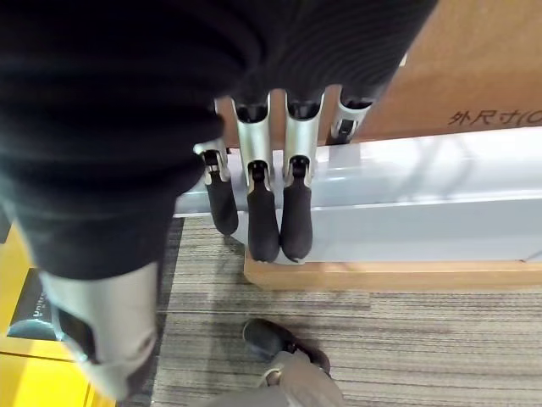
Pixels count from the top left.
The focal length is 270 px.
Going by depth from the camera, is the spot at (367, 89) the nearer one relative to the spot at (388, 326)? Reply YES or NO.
YES
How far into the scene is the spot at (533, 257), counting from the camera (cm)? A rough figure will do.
34
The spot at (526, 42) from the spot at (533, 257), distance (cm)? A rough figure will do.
34
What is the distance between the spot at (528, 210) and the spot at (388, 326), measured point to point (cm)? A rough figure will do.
45
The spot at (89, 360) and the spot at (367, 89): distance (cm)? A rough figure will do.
11
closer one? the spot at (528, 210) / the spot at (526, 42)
spot at (526, 42)
